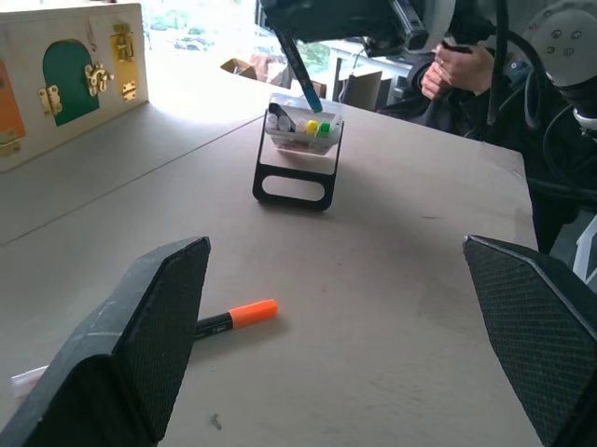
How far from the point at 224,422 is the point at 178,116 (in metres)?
0.416

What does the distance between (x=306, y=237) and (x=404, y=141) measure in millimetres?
307

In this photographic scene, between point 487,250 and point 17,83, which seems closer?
point 487,250

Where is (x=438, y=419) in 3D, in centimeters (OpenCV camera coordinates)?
(7.6, 10.7, 20.0)

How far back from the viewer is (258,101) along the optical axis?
23.16 inches

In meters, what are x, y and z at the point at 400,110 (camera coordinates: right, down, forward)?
(0.266, -0.302, 0.967)

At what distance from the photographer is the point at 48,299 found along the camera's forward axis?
225mm

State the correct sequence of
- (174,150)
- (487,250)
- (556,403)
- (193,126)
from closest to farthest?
(556,403) < (487,250) < (174,150) < (193,126)

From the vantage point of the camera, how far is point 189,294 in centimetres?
8.5

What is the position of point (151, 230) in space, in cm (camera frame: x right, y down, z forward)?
(-11.9, 0.5, 29.6)

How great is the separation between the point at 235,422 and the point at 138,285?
145 mm

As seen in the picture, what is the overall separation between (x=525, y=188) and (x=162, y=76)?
580 mm

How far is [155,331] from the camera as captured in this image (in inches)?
2.63

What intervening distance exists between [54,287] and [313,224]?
0.204 metres

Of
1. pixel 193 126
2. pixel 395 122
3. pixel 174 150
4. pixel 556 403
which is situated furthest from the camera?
pixel 395 122

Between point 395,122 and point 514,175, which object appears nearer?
point 514,175

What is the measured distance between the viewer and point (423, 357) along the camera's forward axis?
234 mm

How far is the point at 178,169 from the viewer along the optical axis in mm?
383

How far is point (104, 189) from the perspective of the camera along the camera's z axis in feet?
1.092

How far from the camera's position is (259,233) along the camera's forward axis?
1.037 ft

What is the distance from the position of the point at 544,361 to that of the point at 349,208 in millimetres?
309

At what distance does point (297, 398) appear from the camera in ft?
0.654

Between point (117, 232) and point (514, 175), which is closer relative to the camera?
point (117, 232)
